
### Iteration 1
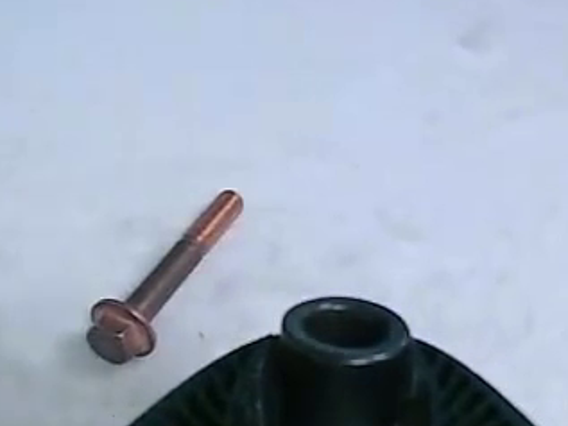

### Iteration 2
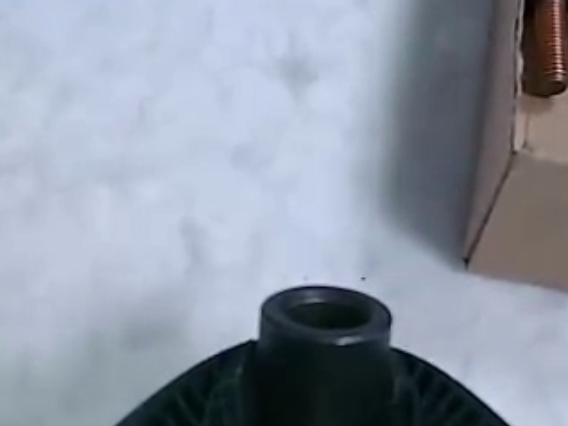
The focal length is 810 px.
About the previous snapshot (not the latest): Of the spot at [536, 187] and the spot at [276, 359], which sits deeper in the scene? The spot at [536, 187].
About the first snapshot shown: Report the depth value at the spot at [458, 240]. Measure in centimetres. Estimated at 27.3 centimeters.
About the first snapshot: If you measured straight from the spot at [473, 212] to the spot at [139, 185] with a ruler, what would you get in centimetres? They're about 11.7 centimeters apart.
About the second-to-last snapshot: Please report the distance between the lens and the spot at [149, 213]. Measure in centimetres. The depth is 27.5 centimeters.
